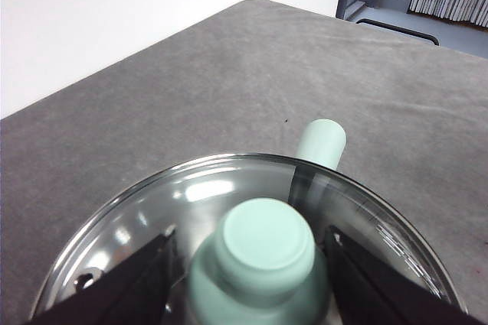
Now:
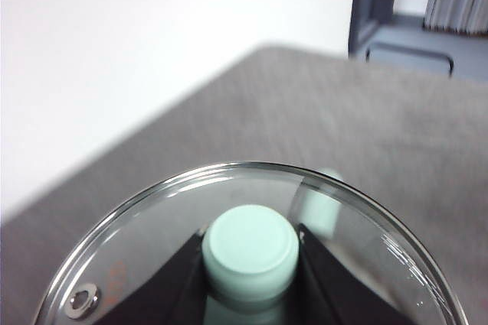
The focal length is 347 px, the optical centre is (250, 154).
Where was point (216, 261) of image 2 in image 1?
moved
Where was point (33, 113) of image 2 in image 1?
out of view
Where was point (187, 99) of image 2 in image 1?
[161, 45]
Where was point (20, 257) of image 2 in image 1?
out of view
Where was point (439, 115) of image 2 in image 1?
[431, 82]
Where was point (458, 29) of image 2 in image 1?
[442, 15]
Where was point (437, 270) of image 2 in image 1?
moved
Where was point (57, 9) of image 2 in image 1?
out of view
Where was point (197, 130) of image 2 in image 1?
[171, 78]
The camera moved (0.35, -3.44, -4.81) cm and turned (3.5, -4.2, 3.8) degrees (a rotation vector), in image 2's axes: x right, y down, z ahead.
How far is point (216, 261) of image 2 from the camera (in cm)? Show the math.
Same point in image 1: it moved, so can't triangulate
Depth ~ 10.2 cm
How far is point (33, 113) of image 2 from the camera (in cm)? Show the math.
Same point in image 1: out of view, so can't triangulate
Depth ~ 44.6 cm
